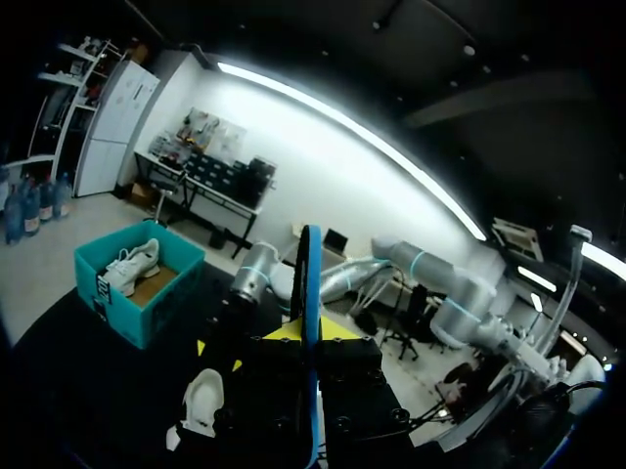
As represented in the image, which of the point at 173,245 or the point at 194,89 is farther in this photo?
the point at 194,89

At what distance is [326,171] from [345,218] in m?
0.798

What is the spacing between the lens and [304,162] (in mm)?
2958

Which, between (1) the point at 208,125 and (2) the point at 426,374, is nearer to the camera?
(2) the point at 426,374

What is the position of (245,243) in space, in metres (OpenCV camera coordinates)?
(-1.075, 0.063, 3.170)

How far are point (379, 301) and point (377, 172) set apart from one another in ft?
7.875

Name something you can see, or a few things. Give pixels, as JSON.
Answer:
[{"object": "shoe", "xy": [201, 401]}, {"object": "shoebox", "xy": [136, 292]}, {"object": "insole", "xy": [311, 292]}]

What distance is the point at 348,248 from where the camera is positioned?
3359 mm

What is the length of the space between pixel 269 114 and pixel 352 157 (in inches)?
58.17

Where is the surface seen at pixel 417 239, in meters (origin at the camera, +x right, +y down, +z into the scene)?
(1.925, 0.001, 3.508)

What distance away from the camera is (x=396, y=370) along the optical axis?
6.758 ft

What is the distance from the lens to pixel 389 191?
127.41 inches

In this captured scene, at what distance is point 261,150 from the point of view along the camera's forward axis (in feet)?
9.296

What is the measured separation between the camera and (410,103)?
2.207 metres

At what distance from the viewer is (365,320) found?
2812 mm

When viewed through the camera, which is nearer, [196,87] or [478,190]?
[196,87]

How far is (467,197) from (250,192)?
12.647ft

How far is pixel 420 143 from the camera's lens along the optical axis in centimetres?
279.0
